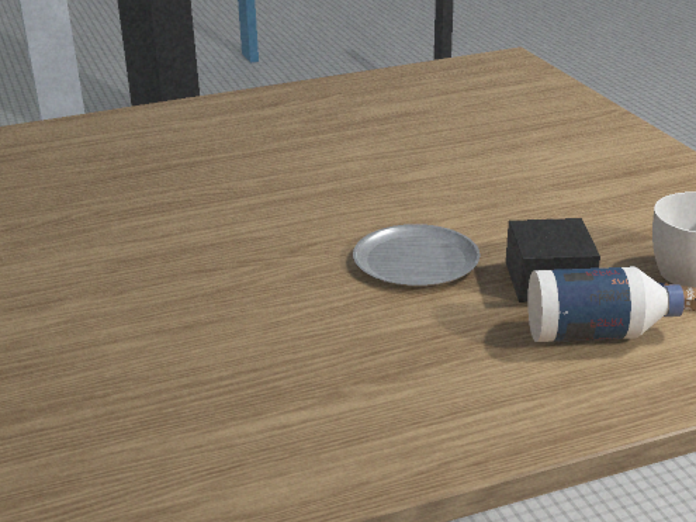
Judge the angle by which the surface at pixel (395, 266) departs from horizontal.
0 deg
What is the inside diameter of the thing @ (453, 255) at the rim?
13.0 centimetres
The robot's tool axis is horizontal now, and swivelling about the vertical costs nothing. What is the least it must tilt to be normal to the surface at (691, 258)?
9 deg
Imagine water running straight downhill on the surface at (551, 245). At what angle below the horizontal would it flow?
0 deg
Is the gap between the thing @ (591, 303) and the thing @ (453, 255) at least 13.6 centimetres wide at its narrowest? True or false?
false
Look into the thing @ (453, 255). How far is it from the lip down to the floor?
0.7 centimetres
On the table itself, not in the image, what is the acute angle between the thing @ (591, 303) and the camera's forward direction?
88 deg
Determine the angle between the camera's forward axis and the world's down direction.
61 deg
